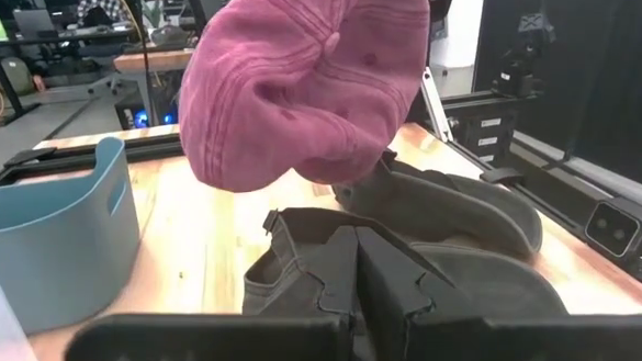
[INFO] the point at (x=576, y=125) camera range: 2.17 m
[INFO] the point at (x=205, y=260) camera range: 0.39 m
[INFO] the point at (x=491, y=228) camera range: 0.34 m
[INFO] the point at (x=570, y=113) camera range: 2.21 m
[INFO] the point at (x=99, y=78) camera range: 3.99 m
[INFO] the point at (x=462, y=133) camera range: 0.75 m
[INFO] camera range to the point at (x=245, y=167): 0.20 m
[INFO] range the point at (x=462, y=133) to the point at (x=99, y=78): 4.40 m
